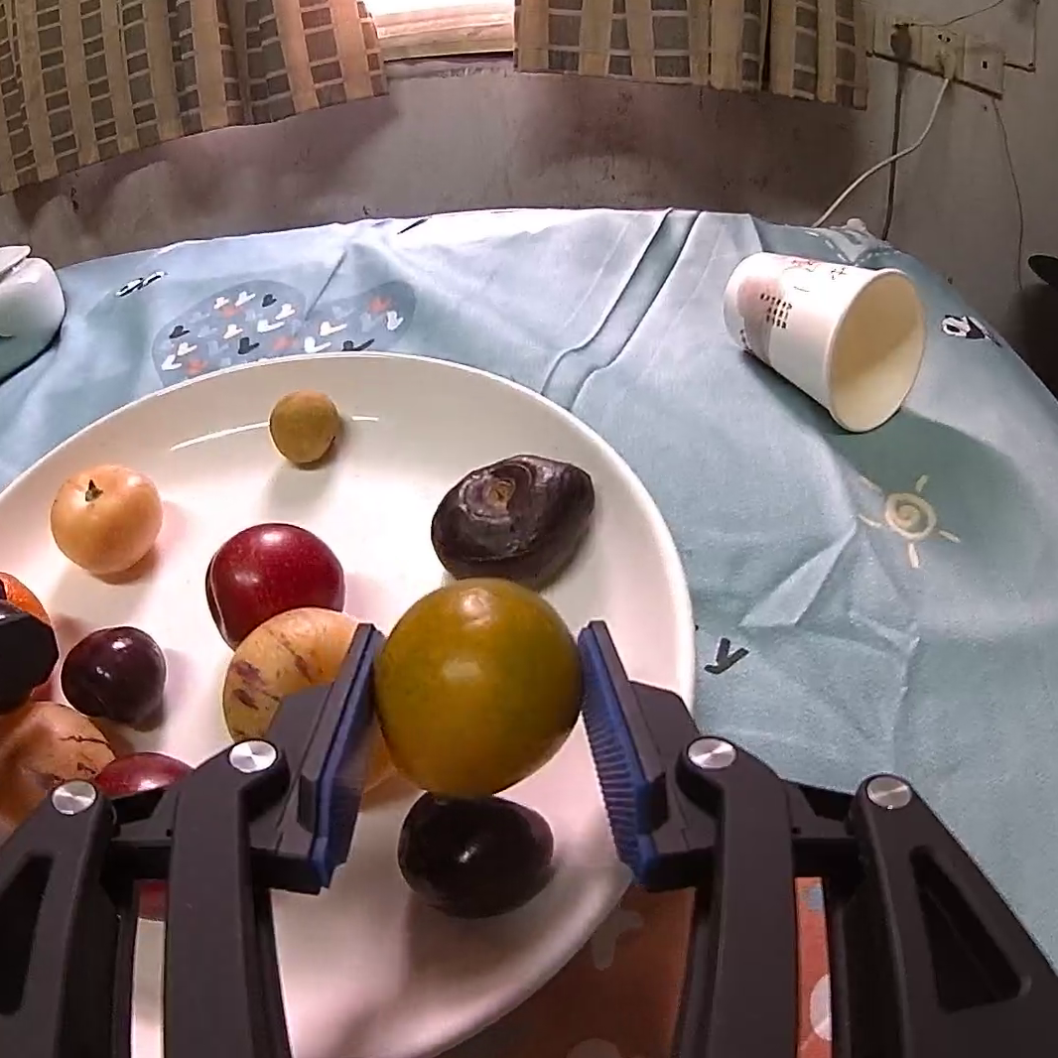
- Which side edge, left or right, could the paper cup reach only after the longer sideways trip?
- Left.
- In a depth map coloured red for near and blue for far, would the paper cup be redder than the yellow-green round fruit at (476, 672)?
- No.
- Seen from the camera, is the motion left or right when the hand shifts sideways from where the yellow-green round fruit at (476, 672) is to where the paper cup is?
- Right.
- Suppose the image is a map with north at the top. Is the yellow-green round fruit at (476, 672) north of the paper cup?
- No.
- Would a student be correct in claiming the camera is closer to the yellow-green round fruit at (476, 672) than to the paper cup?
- Yes.
